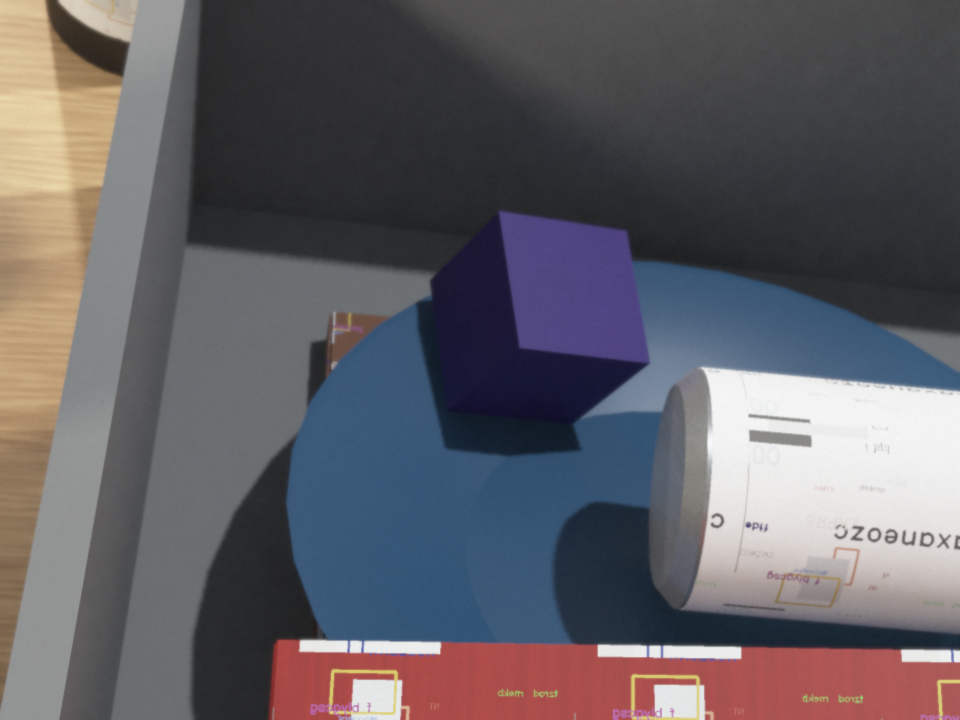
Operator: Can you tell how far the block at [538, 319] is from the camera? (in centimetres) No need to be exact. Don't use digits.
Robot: Forty-eight centimetres.
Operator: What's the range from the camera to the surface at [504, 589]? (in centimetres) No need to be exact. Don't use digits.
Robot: Forty-seven centimetres.
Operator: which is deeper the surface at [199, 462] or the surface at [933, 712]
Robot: The surface at [199, 462].
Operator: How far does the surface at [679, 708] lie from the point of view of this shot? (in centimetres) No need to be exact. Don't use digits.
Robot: Thirty-seven centimetres.
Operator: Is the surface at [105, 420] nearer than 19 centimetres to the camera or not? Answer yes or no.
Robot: No.
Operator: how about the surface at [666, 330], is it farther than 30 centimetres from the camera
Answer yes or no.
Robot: Yes.
